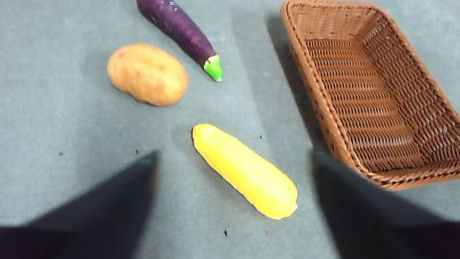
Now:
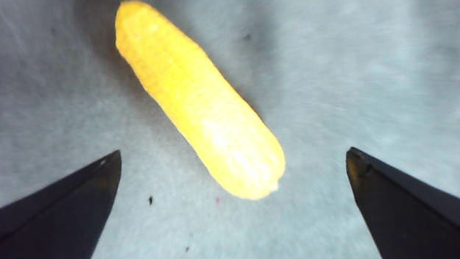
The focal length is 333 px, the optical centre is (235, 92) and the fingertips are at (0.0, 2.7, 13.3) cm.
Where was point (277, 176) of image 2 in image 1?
[295, 199]
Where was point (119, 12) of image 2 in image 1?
[194, 129]
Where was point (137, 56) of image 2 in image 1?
[206, 145]
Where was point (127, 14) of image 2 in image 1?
[198, 128]
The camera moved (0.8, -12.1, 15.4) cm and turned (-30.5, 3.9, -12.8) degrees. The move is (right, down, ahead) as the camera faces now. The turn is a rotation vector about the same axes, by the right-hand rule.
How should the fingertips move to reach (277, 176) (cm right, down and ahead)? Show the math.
In image 1: (295, 199)
Lens distortion: small
Without the rotation = (295, 199) rotated by (30.5, -3.9, 12.8) degrees = (266, 26)
Shift in y = 26 - 176 = -150 px
Pixels from centre = 26 - 92 = -66 px
Depth = (focal length * move down - pixels from centre * move ahead) / shift = (333 * (-12.1) - (-66) * 15.4) / (-150) = (-4029.3 - (-1016.4)) / (-150) = -3012.9 / (-150) = 20.1 cm
Right of the camera = (x - centre x) * depth / focal length = (277 - 235) * 20.1 / 333 = 2.5 cm
Down from the camera = (y - centre y) * depth / focal length = (176 - 92) * 20.1 / 333 = 5.1 cm
Offset = (right, down, depth) - fingertips = (2.5, 5.1, 20.1) - (0.0, 2.7, 13.3) = (2.5, 2.4, 6.8) cm
Between the fingers? no
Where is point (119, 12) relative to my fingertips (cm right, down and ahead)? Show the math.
In image 1: (194, 129)
Lens distortion: small
Without the rotation = (194, 129) rotated by (30.5, -3.9, 12.8) degrees = (179, -71)
Shift in y = -71 - 12 = -83 px
Pixels from centre = -71 - 92 = -163 px
Depth = (focal length * move down - pixels from centre * move ahead) / shift = (333 * (-12.1) - (-163) * 15.4) / (-83) = (-4029.3 - (-2510.2)) / (-83) = -1519.1 / (-83) = 18.3 cm
Right of the camera = (x - centre x) * depth / focal length = (119 - 235) * 18.3 / 333 = -6.4 cm
Down from the camera = (y - centre y) * depth / focal length = (12 - 92) * 18.3 / 333 = -4.4 cm
Offset = (right, down, depth) - fingertips = (-6.4, -4.4, 18.3) - (0.0, 2.7, 13.3) = (-6.4, -7.1, 5.0) cm
Between the fingers? no
